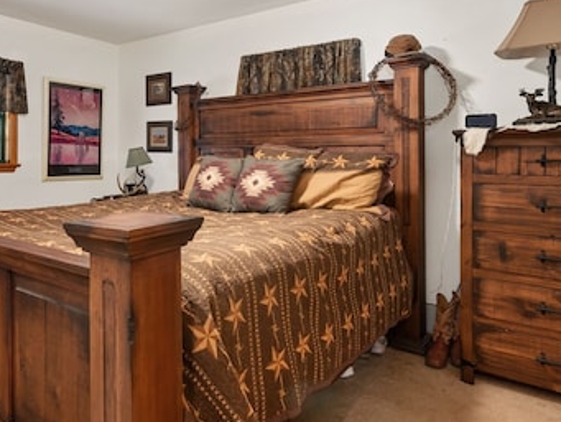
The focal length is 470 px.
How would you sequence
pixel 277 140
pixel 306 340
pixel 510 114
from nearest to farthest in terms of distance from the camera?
pixel 306 340 < pixel 510 114 < pixel 277 140

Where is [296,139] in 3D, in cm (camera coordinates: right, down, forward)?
(10, -53, 337)

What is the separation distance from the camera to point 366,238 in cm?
237

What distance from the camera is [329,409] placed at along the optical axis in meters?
2.24

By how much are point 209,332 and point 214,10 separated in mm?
3087

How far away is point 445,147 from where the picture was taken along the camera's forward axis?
3.03 m

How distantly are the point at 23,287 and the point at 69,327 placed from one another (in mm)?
258

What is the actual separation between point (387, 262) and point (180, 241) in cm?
174

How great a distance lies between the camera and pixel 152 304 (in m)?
1.04

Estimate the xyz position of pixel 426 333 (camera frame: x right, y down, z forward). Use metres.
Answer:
(0.88, 0.73, 3.13)

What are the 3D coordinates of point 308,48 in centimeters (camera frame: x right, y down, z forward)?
(20, -122, 343)

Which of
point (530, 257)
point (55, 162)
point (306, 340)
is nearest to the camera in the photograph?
point (306, 340)

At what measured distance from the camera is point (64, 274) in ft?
3.93

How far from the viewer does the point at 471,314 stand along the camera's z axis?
255cm

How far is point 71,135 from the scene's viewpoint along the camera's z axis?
4.21 m

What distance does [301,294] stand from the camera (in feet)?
5.77

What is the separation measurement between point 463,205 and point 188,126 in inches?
90.1

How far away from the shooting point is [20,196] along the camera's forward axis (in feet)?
12.6

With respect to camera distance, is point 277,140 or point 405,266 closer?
point 405,266

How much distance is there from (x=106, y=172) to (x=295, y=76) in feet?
7.51

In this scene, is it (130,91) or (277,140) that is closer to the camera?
(277,140)

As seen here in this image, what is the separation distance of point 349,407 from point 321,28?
251 centimetres

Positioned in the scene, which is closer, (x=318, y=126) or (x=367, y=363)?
(x=367, y=363)
